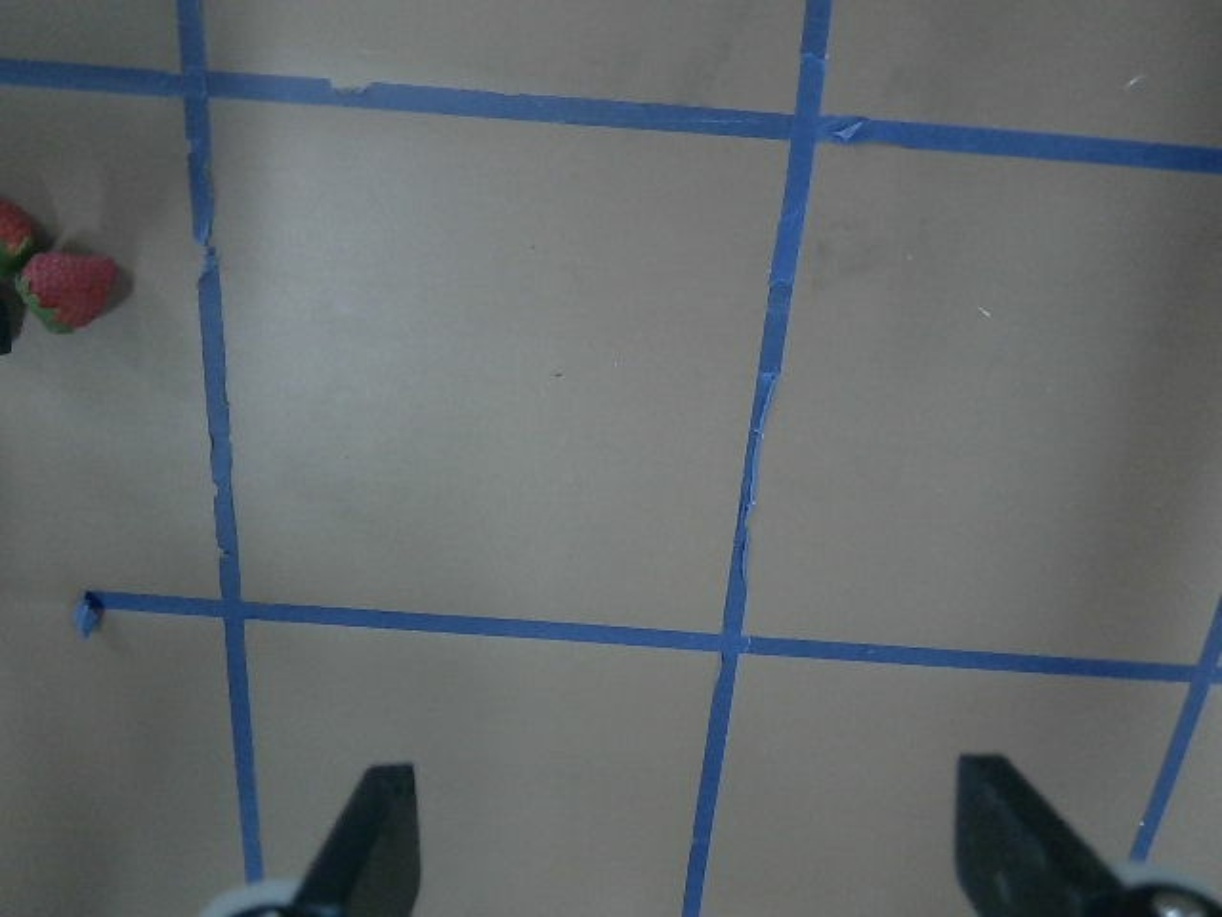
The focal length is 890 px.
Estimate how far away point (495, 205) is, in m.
0.37
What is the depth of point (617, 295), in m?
0.38
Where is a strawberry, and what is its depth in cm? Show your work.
Position in the image: (65, 287)
Opposite edges: (65, 255), (65, 331)
Span in pixels = 331 − 255 = 76 px
Physical span ≈ 3.1 cm
Depth = focal length × physical span ÷ span in pixels = 890 × 3.1 ÷ 76 = 36.3 cm
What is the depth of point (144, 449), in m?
0.41
